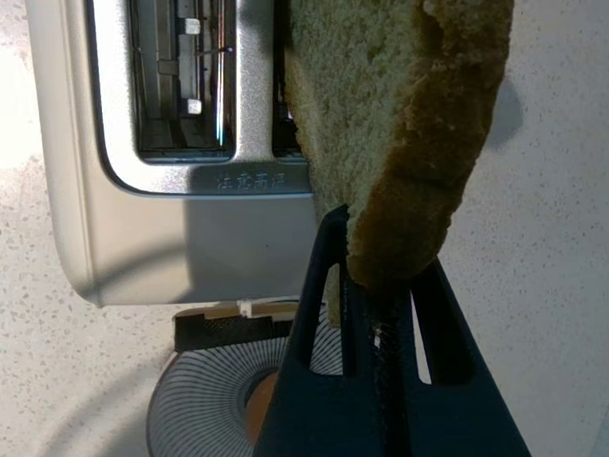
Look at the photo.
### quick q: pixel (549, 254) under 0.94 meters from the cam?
Yep.

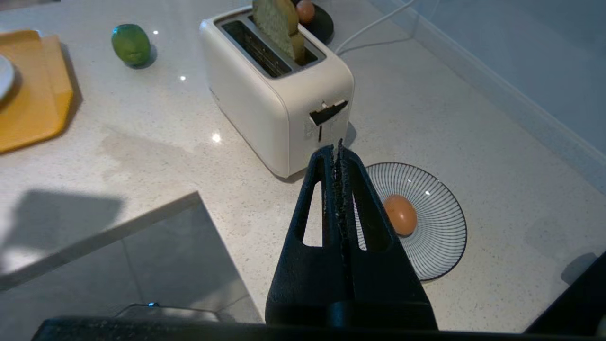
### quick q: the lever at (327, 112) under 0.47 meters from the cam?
Yep.

